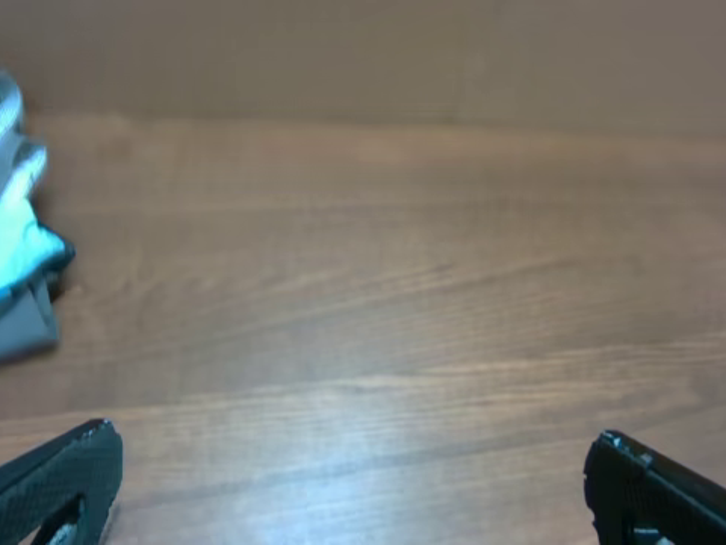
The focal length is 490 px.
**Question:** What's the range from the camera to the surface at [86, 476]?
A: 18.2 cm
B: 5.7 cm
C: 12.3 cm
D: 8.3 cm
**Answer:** D

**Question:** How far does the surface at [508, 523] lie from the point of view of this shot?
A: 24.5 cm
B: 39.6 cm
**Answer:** B

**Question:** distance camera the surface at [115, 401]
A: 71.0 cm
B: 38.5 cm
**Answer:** B

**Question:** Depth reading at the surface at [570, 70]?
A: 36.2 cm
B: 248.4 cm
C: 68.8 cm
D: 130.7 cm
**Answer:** C

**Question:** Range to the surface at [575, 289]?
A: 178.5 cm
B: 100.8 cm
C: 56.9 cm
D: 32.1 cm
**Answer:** C

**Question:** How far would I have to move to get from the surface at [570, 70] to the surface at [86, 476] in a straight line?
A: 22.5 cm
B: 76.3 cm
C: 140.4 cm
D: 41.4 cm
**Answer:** B

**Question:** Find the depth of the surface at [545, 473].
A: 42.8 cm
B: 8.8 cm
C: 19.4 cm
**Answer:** A

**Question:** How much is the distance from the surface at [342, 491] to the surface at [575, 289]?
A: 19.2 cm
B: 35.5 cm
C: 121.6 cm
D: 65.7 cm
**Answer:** B

